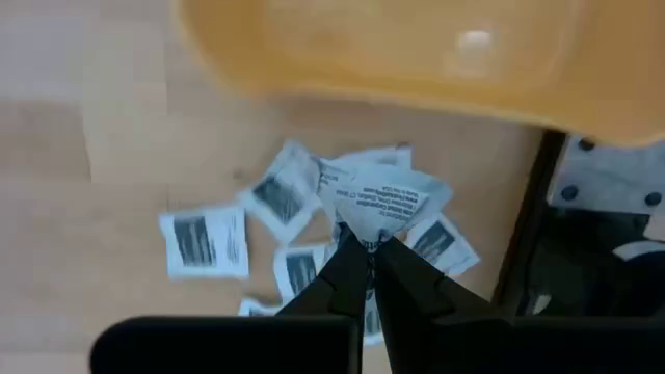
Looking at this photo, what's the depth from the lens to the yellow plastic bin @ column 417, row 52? About 19.1 cm.
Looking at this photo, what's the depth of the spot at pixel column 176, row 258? About 22.9 cm.
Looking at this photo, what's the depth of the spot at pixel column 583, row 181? About 20.0 cm.
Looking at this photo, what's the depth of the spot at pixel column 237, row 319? About 3.5 cm.
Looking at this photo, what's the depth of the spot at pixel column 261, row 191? About 21.5 cm.
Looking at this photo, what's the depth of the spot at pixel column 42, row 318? About 24.1 cm.
